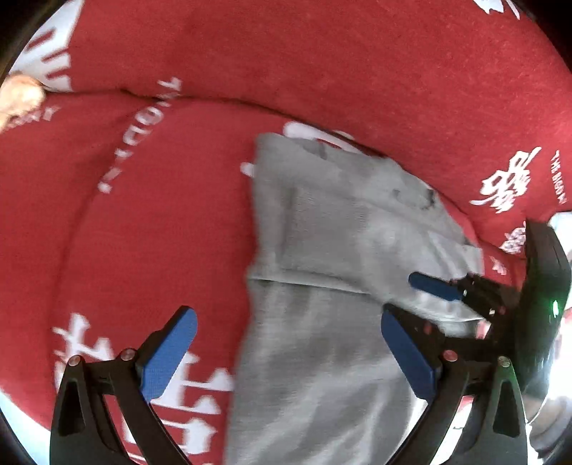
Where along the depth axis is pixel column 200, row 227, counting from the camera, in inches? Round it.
8 in

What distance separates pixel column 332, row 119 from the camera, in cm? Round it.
26 cm

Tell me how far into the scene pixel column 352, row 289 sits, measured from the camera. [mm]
198 mm

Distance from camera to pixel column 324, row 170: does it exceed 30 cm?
Nope

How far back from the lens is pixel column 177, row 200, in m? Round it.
0.21 m

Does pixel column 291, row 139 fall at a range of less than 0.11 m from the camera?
Nope

